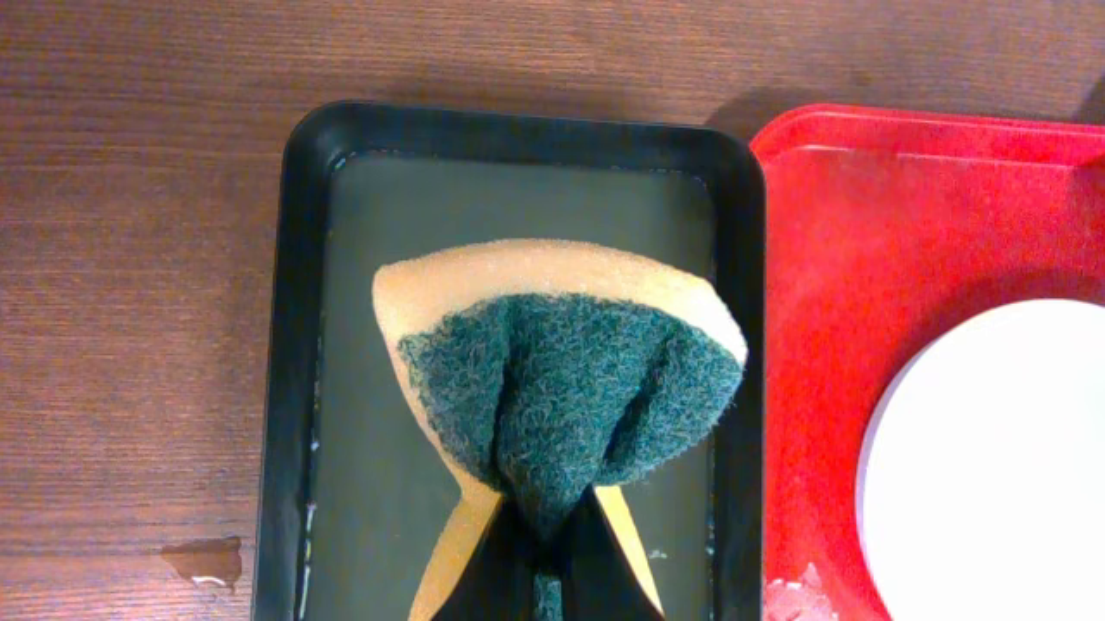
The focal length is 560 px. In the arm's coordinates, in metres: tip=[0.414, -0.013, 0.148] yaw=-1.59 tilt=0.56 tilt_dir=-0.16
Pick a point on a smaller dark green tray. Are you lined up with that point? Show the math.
Smaller dark green tray: at (296, 345)
Spot straight below the gripper: (521, 422)
Gap right in the picture ≈ -0.089 m
Gap up in the picture ≈ 0.031 m
Picture right, in the arm's axes = (cos(yaw), sin(yaw)) = (cos(-1.59), sin(-1.59)) = (-0.019, -1.000)
Picture up, in the arm's axes = (-sin(yaw), cos(yaw)) = (1.000, -0.019)
Move = gap right × picture right + gap up × picture up = -0.089 × (-0.019, -1.000) + 0.031 × (1.000, -0.019) = (0.033, 0.088) m
Target = tip + move = (0.414, -0.013) + (0.033, 0.088) = (0.447, 0.075) m
Distance to move = √(0.033² + 0.088²) = 0.094 m
Lined up (within 0.02 m)? 0.094 ≥ 0.02, so no
